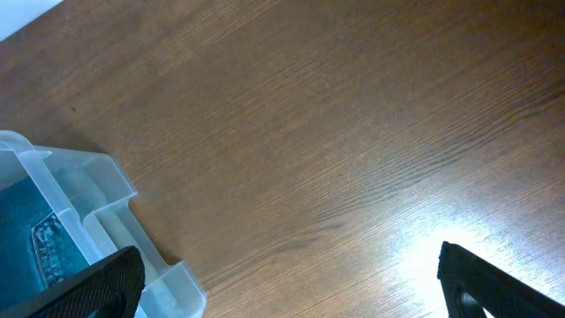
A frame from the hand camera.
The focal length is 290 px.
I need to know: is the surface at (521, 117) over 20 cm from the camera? yes
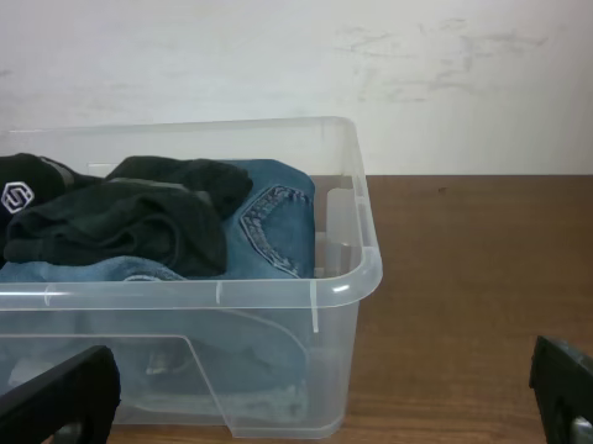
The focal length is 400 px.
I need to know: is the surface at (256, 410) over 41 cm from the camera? no
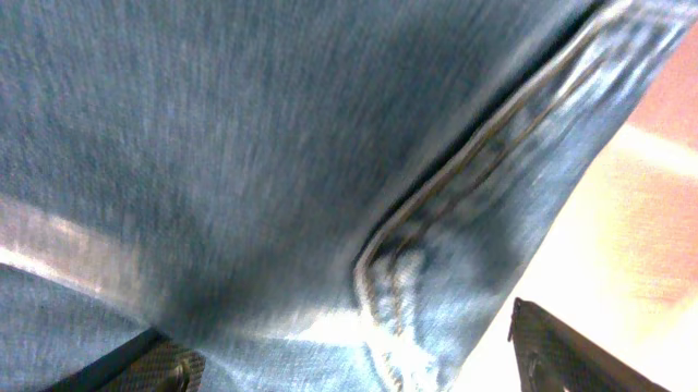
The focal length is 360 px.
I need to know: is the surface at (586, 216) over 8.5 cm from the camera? yes
